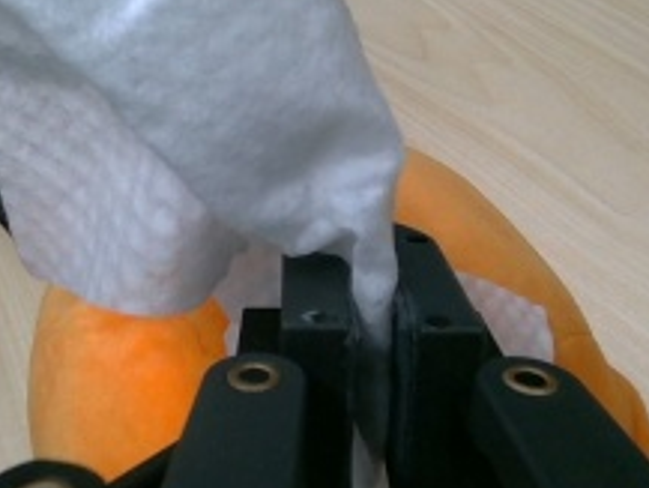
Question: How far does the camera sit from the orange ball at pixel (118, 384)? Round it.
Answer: 11 centimetres

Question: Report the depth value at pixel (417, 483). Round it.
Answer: 8 centimetres

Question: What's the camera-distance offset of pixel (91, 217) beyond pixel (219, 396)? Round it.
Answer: 4 centimetres

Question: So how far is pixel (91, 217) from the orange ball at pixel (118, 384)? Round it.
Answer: 3 centimetres

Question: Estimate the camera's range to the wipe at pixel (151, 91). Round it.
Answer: 8 centimetres

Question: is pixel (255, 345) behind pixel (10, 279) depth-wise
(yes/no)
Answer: no

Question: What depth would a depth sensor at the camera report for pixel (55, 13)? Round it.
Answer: 7 centimetres

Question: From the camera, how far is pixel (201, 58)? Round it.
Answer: 8 centimetres

